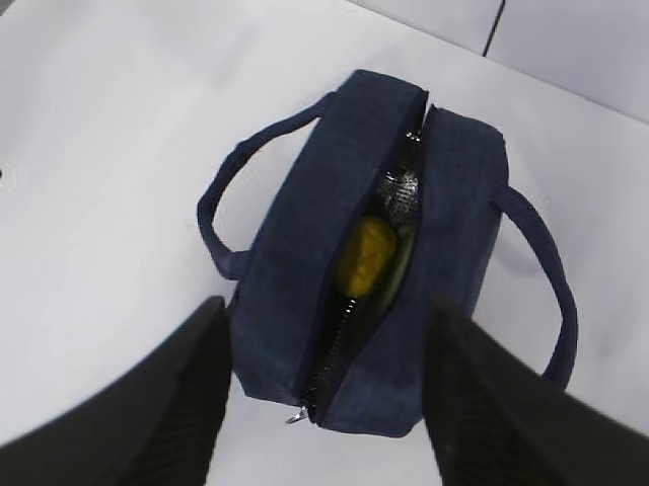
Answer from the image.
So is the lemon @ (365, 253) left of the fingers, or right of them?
right

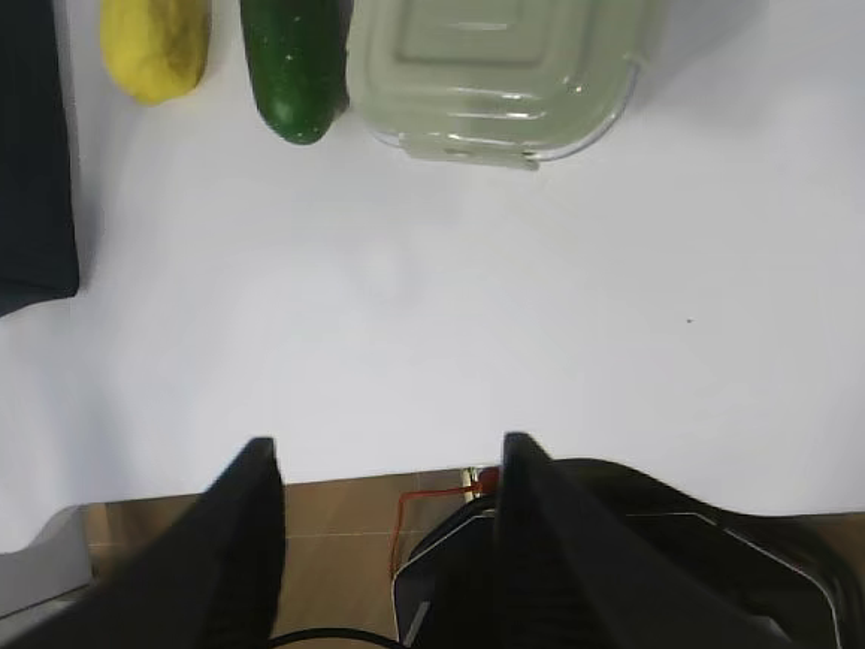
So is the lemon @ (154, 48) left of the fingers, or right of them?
left

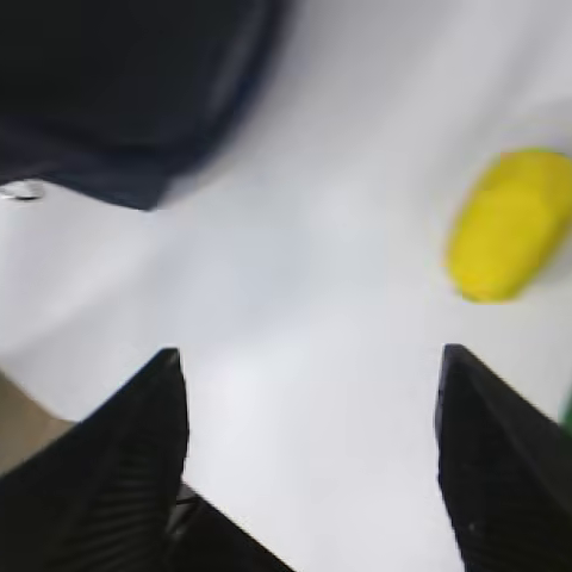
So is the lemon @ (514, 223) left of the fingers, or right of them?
right

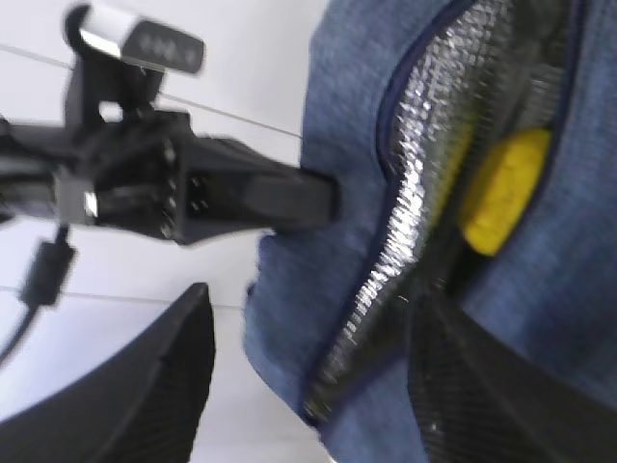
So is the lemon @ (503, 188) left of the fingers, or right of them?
right

